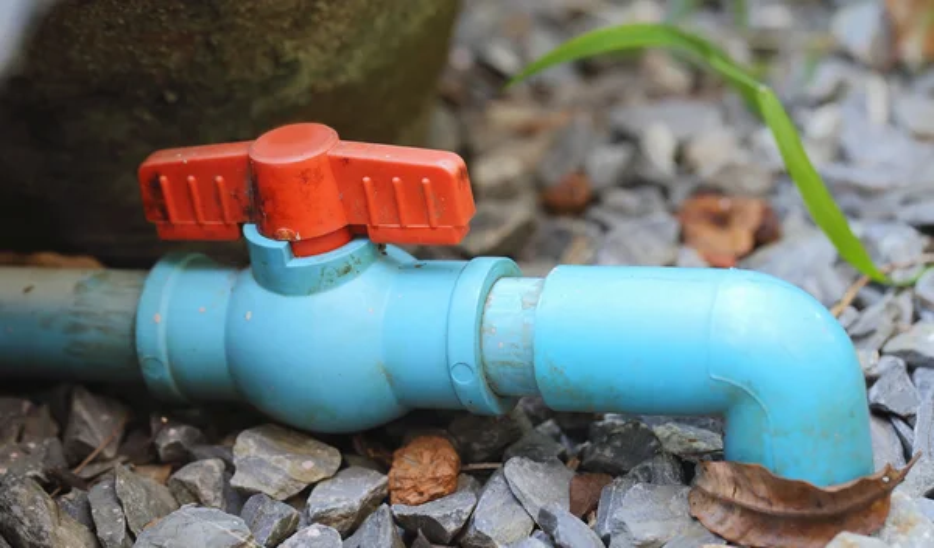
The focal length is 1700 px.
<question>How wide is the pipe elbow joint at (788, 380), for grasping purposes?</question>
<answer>It measures about 2.9 cm.</answer>
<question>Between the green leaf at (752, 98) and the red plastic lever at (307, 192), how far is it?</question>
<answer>Just about 13.6 cm.</answer>
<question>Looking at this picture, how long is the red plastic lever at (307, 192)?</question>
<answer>7.1 cm or so.</answer>
